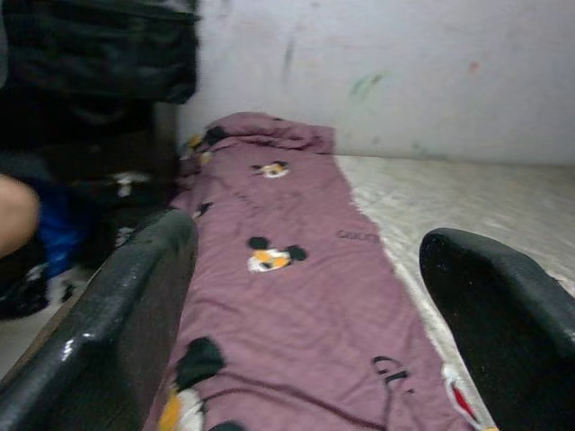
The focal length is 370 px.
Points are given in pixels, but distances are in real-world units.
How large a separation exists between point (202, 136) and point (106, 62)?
45.2 cm

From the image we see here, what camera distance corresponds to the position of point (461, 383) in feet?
1.797

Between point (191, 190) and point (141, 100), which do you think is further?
point (191, 190)

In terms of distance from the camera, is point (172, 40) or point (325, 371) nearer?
point (325, 371)

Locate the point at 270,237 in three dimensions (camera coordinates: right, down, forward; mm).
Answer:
(-43, 47, 815)

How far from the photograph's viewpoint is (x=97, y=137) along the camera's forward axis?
3.050 feet

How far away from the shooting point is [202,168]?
1.206m

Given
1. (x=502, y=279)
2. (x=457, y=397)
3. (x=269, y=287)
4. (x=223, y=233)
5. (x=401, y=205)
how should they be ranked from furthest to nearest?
(x=401, y=205) > (x=223, y=233) > (x=269, y=287) > (x=457, y=397) > (x=502, y=279)

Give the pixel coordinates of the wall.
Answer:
(404,63)

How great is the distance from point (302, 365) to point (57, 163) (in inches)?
32.92

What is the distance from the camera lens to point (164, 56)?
33.91 inches

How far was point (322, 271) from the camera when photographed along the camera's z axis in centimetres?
72.5

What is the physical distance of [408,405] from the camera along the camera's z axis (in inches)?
17.92

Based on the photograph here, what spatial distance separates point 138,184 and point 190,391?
0.692 metres

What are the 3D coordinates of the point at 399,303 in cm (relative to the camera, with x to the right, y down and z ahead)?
(19.7, 15.8, 65.7)

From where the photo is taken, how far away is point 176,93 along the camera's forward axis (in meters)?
0.917

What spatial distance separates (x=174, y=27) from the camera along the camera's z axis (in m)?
0.854

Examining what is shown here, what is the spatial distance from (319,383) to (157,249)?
0.474 m
